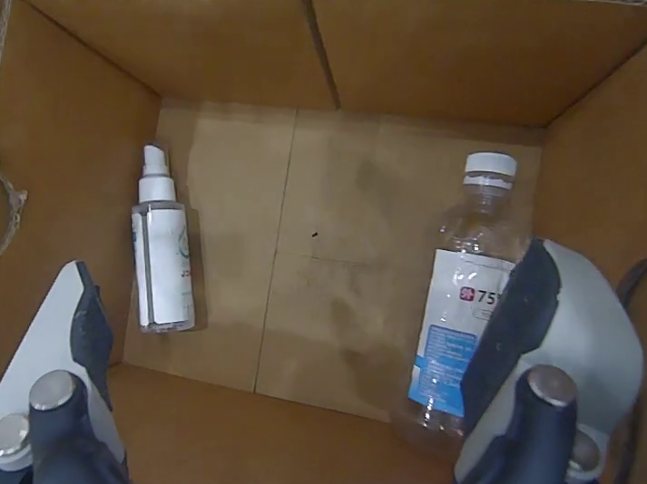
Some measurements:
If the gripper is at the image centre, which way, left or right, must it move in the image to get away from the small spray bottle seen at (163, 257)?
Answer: Right.
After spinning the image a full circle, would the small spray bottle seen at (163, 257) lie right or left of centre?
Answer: Left.
